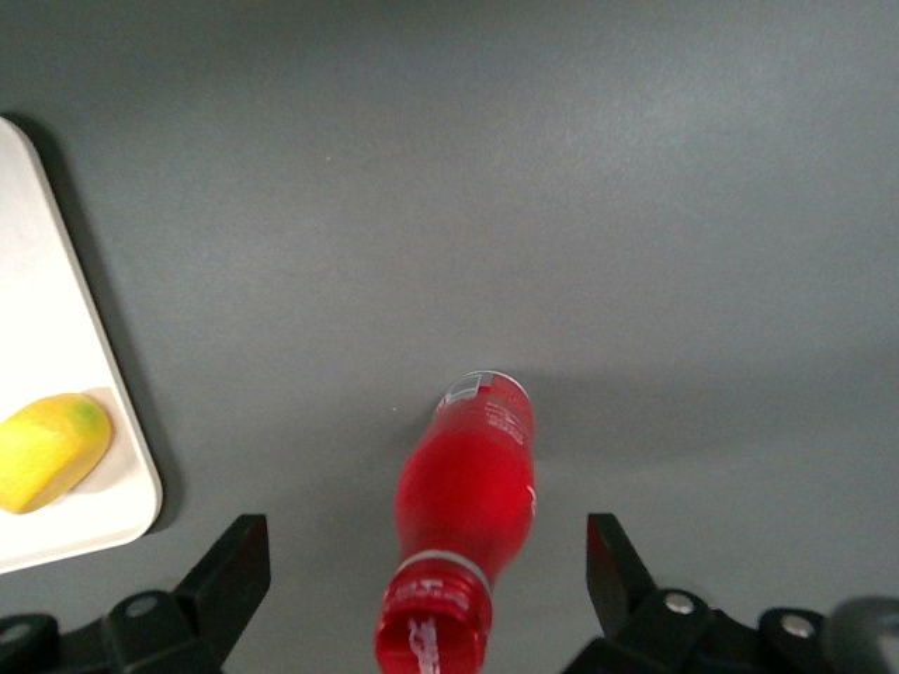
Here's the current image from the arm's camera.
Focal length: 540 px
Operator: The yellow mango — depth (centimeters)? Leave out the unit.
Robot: 28.3
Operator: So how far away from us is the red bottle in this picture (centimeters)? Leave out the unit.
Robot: 16.4
